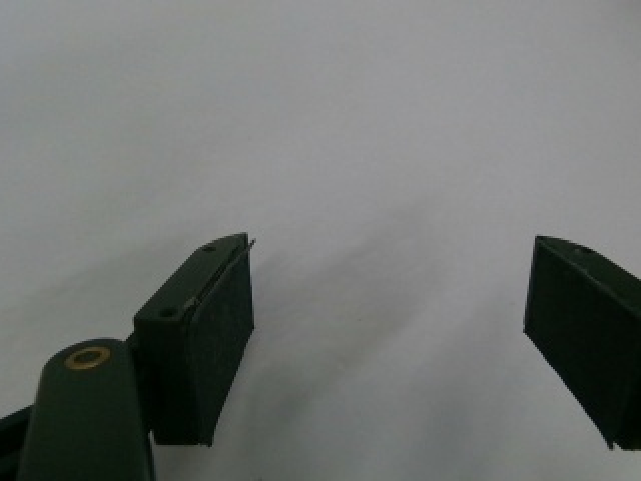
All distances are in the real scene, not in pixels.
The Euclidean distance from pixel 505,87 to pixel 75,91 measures 14.6 cm.
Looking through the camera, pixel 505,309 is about 13.4 cm away.
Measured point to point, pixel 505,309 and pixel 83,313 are 11.9 cm apart.
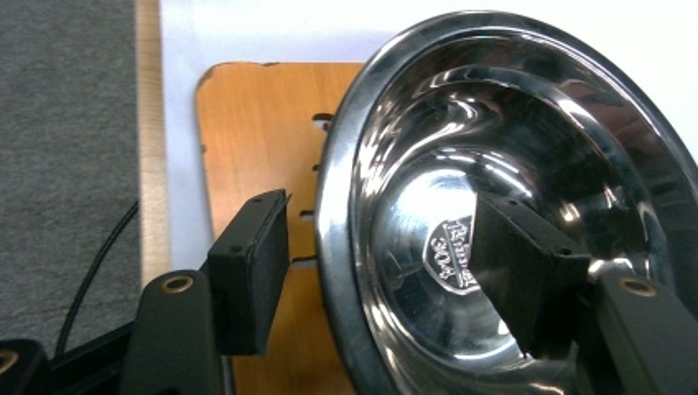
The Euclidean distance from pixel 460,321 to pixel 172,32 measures 14.4 cm.
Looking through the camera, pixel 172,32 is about 12.7 cm away.
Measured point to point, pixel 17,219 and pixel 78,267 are 14.0 cm apart.
